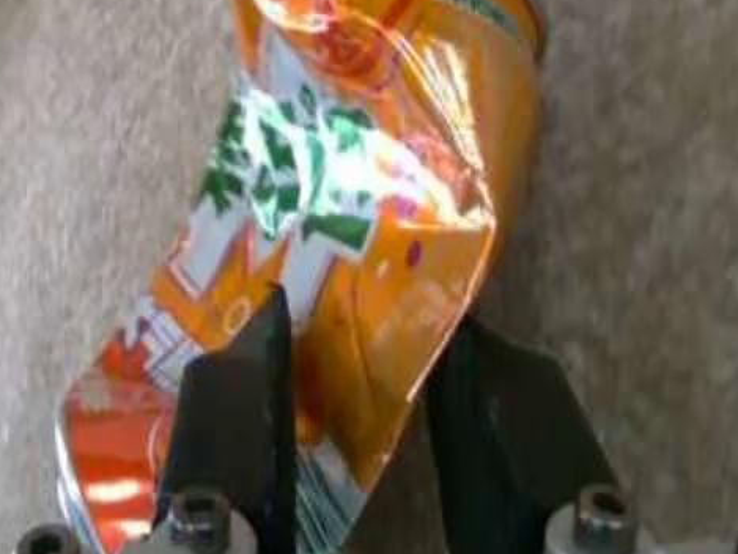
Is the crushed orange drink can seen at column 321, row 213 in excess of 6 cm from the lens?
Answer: yes
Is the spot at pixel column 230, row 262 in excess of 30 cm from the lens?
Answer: no
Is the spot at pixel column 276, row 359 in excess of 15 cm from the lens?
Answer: no
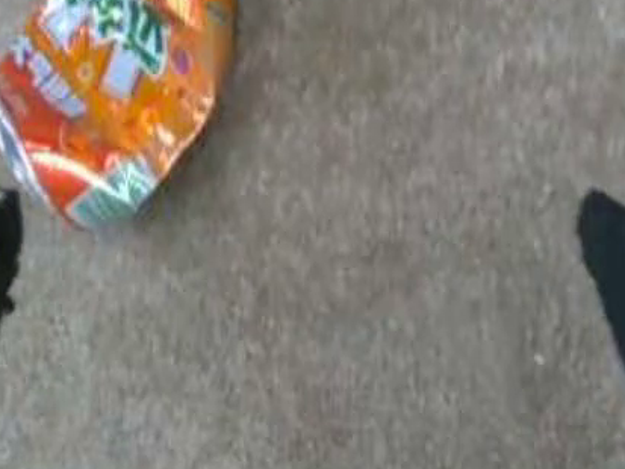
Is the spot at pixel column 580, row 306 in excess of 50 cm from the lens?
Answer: no
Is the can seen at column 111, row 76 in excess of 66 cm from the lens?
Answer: no
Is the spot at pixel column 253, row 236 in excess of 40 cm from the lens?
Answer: no
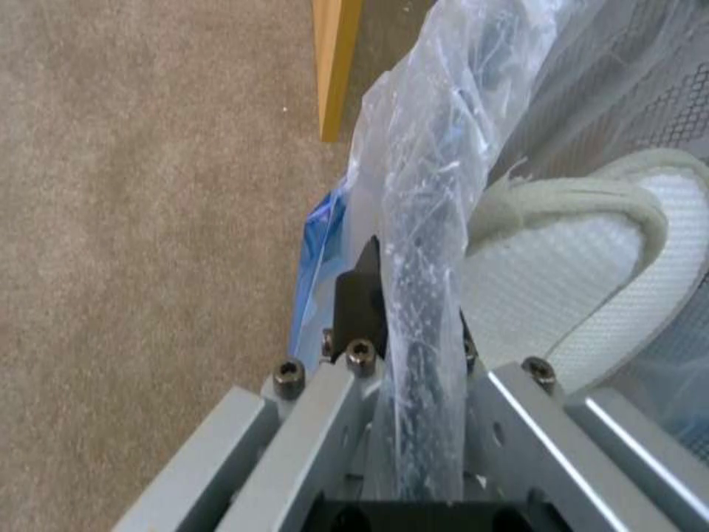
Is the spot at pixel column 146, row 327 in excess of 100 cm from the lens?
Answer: no
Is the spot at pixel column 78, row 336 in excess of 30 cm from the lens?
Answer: yes
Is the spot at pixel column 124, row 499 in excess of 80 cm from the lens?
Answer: no
